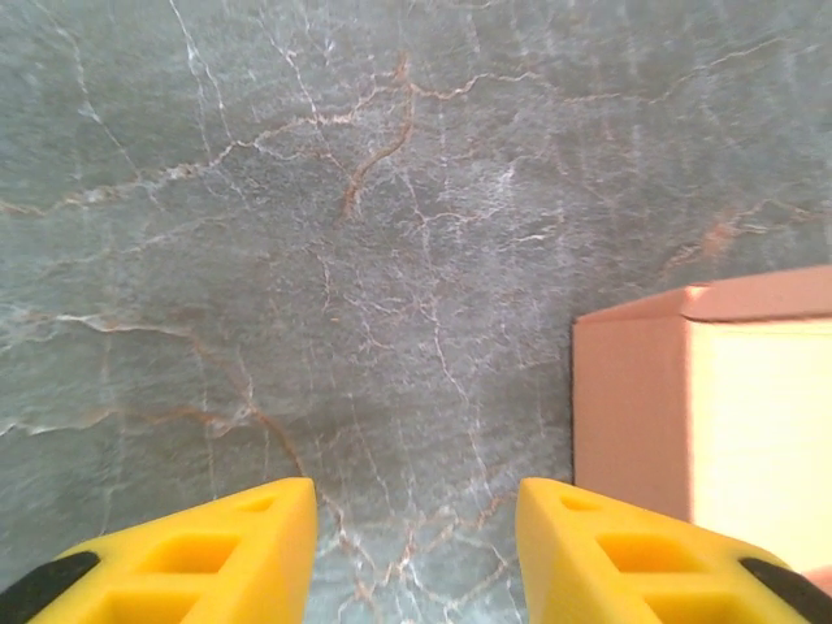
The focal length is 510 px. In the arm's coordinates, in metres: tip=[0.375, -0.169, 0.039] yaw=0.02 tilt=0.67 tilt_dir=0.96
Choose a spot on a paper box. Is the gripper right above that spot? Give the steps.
Paper box: at (703, 380)
Going straight down, the gripper lands at: (365, 469)
Gap right in the picture ≈ 0.058 m
Gap up in the picture ≈ 0.021 m
Picture right, in the arm's axes = (cos(yaw), sin(yaw)) = (cos(0.02), sin(0.02)) = (1.000, 0.020)
Picture up, in the arm's axes = (-sin(yaw), cos(yaw)) = (-0.020, 1.000)
Move = gap right × picture right + gap up × picture up = 0.058 × (1.000, 0.020) + 0.021 × (-0.020, 1.000) = (0.058, 0.022) m
New position = tip + move = (0.375, -0.169) + (0.058, 0.022) = (0.433, -0.147) m
Distance to move = √(0.058² + 0.022²) = 0.062 m
Lined up (within 0.02 m)? 0.062 ≥ 0.02, so no
